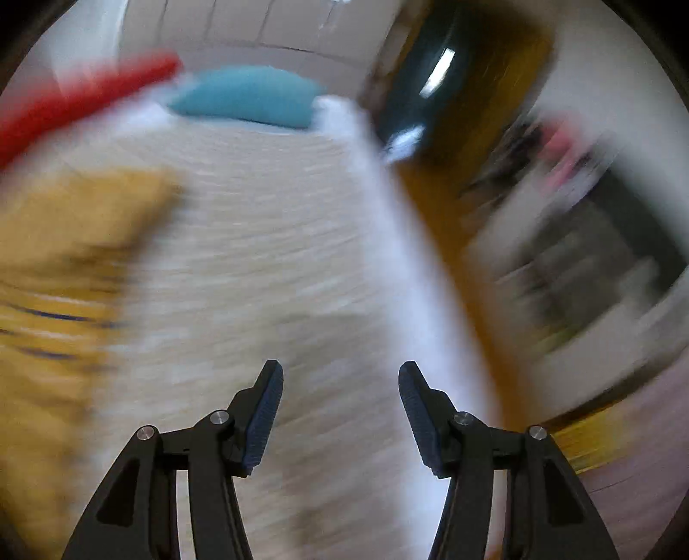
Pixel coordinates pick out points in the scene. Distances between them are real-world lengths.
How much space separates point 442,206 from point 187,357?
7.109 feet

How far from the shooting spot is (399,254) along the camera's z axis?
1.164 ft

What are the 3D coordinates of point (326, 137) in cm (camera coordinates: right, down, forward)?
(-3.3, -39.7, 57.4)

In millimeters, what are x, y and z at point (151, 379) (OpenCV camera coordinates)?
(-158, 69, 174)

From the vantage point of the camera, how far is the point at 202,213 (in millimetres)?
301

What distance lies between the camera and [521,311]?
1.266 metres

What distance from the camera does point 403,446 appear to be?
0.205 metres

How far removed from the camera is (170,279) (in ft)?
0.767

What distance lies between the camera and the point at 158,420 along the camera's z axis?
0.518 feet

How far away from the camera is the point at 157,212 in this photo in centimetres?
26.9

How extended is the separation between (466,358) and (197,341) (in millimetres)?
290

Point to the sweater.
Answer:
[56, 276]

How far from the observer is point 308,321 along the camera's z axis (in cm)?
25.7

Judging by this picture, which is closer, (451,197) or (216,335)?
(216,335)

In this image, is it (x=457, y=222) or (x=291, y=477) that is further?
(x=457, y=222)

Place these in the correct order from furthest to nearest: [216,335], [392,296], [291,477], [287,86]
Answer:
[287,86] > [392,296] > [216,335] > [291,477]

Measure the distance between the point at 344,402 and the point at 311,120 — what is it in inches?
24.85

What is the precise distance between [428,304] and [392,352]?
0.302 ft
